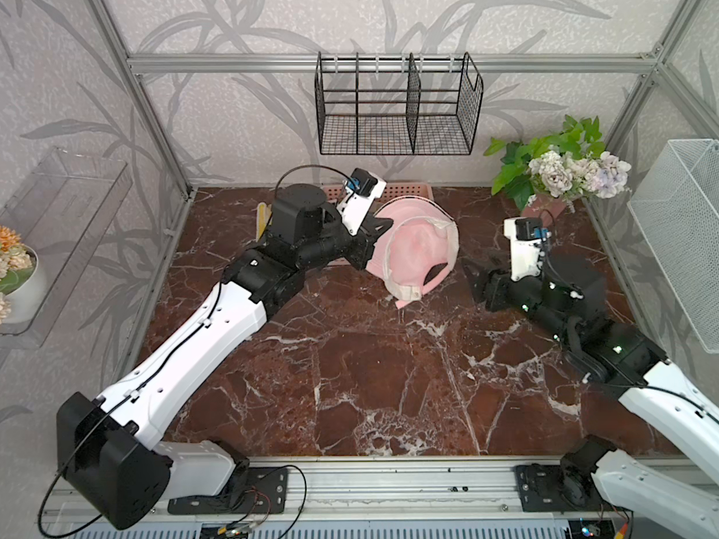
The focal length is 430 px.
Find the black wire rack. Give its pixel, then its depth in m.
(367, 105), 1.075 m
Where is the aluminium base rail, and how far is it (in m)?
(369, 487), 0.766 m
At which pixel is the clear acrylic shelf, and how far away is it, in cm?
(64, 209), 75.3 cm
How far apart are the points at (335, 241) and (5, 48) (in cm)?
60.3
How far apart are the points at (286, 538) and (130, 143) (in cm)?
88.8
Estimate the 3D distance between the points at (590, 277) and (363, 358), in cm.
53.4
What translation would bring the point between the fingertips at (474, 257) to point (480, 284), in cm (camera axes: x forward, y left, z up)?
-8.1, 1.1, -3.5
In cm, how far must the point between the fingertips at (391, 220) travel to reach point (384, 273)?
12.4
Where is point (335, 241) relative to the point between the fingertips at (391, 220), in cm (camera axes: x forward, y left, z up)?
-9.5, 8.6, -3.1
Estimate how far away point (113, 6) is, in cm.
87.5
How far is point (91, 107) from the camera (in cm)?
87.8
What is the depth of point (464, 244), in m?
1.099
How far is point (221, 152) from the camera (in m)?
1.182
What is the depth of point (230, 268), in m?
0.530
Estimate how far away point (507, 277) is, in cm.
62.1
